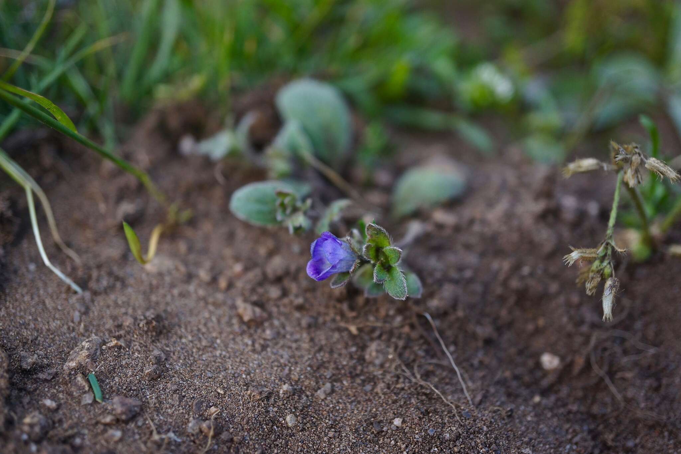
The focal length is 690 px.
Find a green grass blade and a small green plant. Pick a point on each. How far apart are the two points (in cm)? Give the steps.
Green grass blade: at (133, 243), depth ~ 16.0 cm
Small green plant: at (363, 262), depth ~ 16.1 cm
Offset in the image plane ~ 5.3 cm
Depth offset = 16.1 - 16.0 = 0.1 cm
Total distance = sqrt(offset in the image plane**2 + depth offset**2) = sqrt(5.3**2 + 0.1**2) = 5.3 cm
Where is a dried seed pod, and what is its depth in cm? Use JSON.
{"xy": [609, 297], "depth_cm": 14.1}
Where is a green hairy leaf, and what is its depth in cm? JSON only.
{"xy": [319, 117], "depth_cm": 20.8}
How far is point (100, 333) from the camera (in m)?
0.152
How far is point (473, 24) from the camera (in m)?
0.292
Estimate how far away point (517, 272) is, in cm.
18.0
